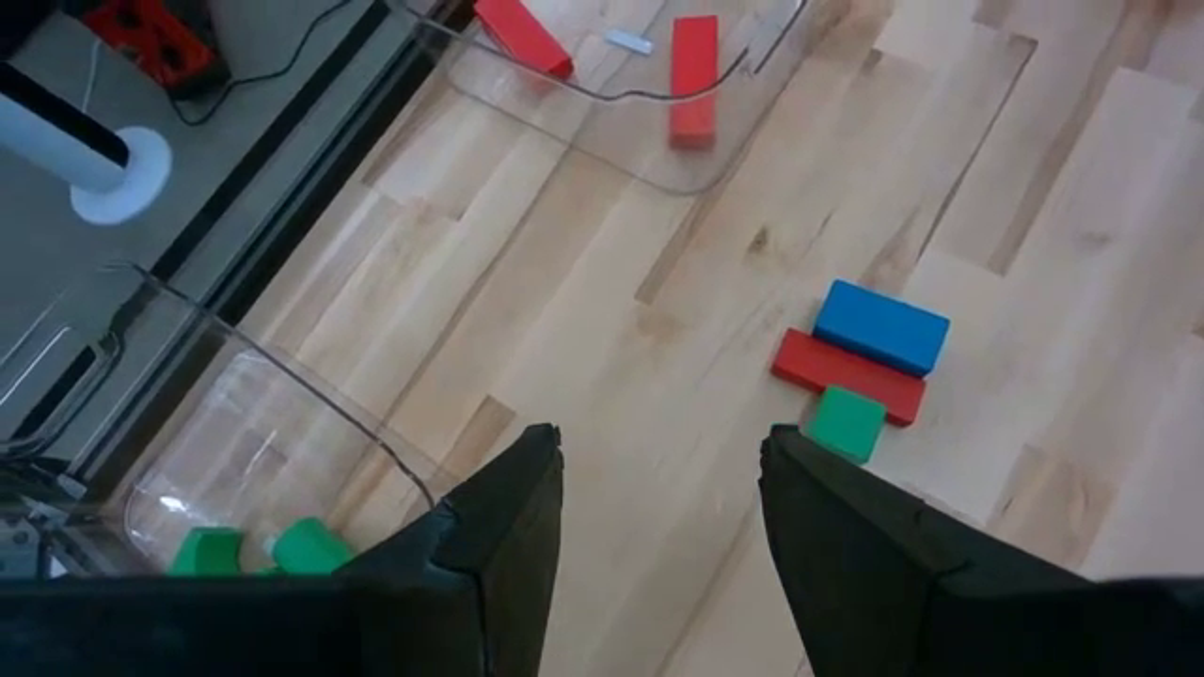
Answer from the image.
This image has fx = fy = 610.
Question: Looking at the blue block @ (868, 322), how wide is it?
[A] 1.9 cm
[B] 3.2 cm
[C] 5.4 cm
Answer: [B]

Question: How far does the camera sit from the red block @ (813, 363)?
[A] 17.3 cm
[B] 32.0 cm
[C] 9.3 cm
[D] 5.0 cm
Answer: [B]

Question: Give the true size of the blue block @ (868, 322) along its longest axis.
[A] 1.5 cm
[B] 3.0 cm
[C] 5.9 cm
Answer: [C]

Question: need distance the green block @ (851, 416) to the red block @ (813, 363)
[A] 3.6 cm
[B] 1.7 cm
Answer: [A]

